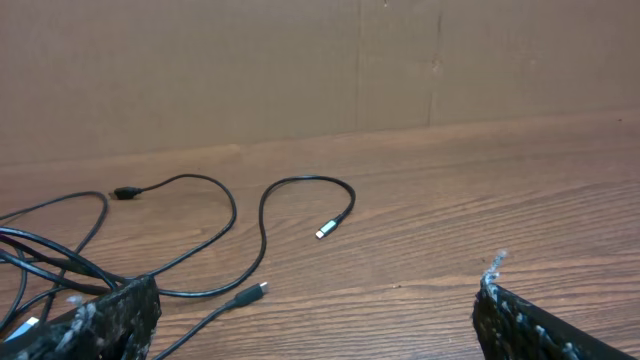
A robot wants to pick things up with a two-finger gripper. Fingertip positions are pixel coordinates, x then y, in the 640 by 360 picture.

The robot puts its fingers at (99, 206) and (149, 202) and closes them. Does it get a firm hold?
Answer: No

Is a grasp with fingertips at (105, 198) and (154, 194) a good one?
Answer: Yes

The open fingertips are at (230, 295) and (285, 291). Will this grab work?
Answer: No

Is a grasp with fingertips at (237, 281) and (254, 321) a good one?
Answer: Yes

